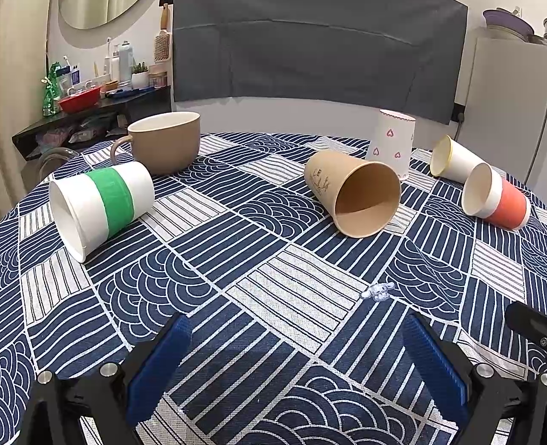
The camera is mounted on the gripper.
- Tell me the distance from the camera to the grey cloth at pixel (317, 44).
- About 786 millimetres.
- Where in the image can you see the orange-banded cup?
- (495, 197)
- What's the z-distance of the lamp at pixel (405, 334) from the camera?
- This image doesn't seem to have a lamp in it.
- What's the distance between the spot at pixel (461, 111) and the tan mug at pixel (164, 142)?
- Close to 1206 millimetres.
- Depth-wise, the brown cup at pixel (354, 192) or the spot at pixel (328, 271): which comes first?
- The nearer one is the spot at pixel (328, 271).
